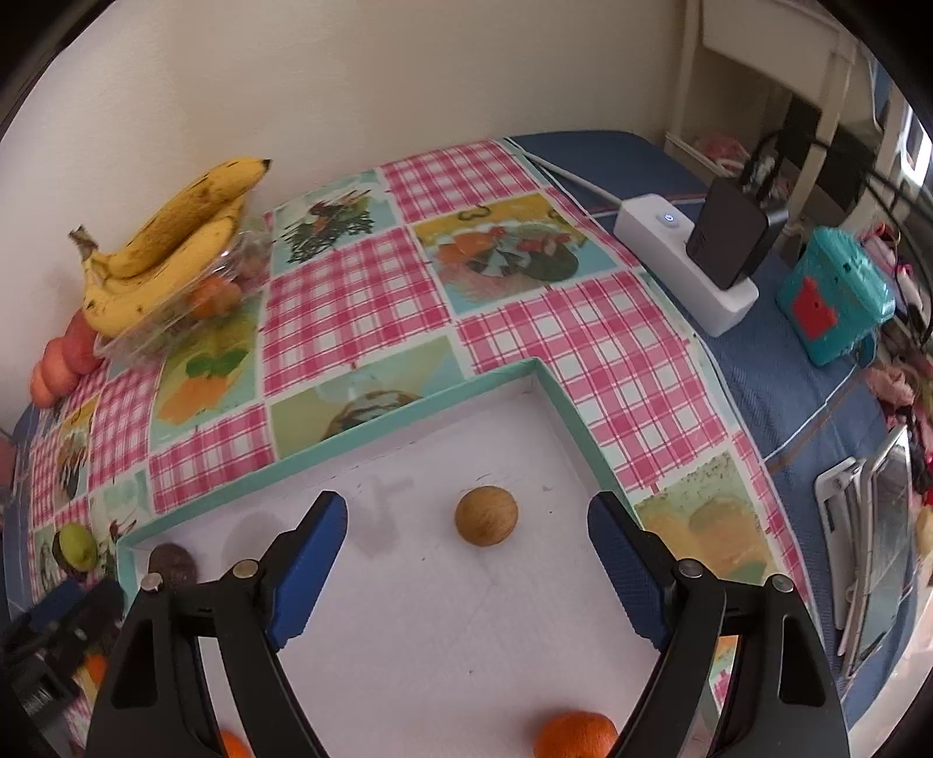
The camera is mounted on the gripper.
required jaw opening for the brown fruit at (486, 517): 2.7 centimetres
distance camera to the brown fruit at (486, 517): 13.6 centimetres
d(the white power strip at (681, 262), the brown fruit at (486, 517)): 19.2 centimetres
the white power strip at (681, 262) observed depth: 18.4 centimetres
